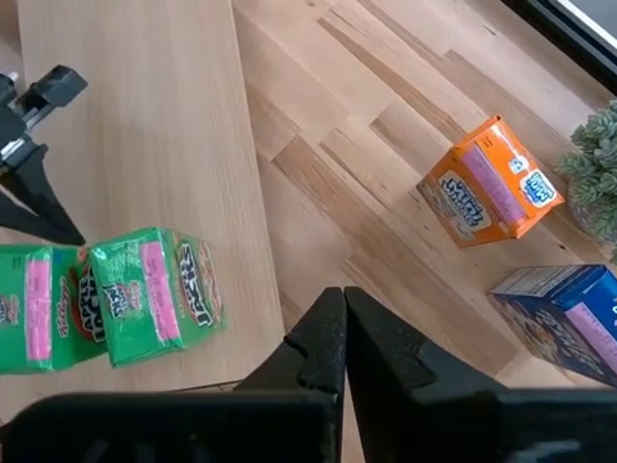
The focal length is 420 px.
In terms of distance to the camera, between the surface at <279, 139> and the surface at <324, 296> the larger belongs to the surface at <279, 139>.
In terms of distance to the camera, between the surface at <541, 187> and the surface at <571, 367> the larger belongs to the surface at <571, 367>.
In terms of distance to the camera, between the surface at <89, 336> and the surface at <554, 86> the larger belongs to the surface at <554, 86>.
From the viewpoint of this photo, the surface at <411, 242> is 39.3 centimeters away.
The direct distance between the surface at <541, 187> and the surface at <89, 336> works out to 30.5 centimeters.
